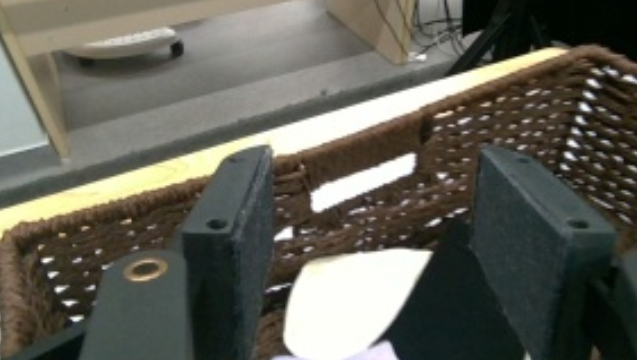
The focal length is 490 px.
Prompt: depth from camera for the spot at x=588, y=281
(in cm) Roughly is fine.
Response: I'd say 7 cm.

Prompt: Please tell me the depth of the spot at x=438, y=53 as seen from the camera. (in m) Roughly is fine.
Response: That's 1.88 m.

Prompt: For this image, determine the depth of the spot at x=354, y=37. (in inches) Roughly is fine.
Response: Around 79 in.

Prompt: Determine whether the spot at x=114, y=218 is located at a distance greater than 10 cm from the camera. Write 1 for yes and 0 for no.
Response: 1

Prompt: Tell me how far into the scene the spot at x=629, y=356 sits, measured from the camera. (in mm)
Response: Maybe 64 mm.

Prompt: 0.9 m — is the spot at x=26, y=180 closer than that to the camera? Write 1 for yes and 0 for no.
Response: 0

